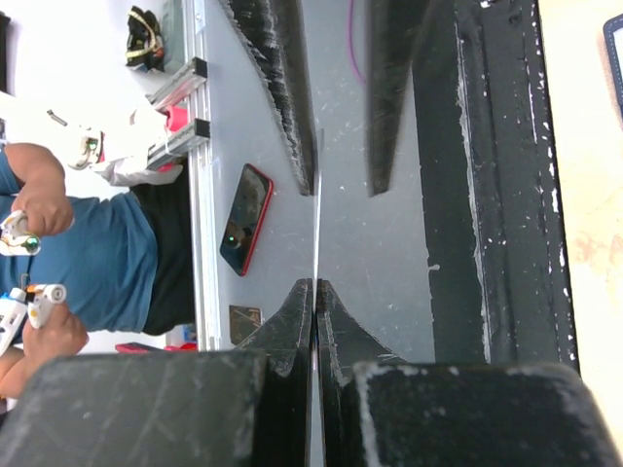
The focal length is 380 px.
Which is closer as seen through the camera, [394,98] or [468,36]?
[394,98]

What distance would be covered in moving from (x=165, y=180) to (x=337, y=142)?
1.963ft

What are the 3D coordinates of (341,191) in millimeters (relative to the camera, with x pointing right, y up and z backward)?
(25, 55, -437)

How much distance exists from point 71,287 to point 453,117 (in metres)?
0.89

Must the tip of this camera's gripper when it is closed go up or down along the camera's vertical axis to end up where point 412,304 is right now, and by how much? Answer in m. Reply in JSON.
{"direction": "down", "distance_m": 0.045}

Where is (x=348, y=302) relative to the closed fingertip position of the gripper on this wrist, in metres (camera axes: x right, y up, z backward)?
(0.034, -0.052, -0.281)

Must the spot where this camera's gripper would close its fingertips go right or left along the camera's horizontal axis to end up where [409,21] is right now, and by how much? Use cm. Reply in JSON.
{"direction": "right", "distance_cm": 2.0}

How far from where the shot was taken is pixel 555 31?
0.28 m

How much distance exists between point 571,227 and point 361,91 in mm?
245

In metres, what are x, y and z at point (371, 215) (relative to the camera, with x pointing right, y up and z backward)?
(0.055, 0.025, -0.405)

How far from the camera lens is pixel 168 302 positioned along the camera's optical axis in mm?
967

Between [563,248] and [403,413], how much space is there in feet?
1.00

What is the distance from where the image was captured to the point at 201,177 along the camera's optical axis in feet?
2.23

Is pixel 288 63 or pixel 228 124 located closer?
pixel 288 63

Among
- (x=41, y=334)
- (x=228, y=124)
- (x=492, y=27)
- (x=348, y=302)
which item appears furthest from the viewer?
(x=41, y=334)

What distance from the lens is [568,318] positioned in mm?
279

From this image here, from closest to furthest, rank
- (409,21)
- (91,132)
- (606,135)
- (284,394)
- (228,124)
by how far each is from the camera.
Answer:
1. (284,394)
2. (409,21)
3. (606,135)
4. (228,124)
5. (91,132)

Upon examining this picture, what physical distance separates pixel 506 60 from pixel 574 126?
0.257 ft

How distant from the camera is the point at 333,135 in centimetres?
44.3

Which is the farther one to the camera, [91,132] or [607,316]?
[91,132]

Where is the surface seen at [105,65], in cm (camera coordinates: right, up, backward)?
(-124.7, 101.5, -221.0)

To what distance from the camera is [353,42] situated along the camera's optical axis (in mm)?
419

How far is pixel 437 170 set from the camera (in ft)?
1.15

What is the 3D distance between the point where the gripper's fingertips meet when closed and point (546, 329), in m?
0.23

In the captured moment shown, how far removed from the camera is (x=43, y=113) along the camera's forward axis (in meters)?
0.78

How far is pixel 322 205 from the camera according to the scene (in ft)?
1.50
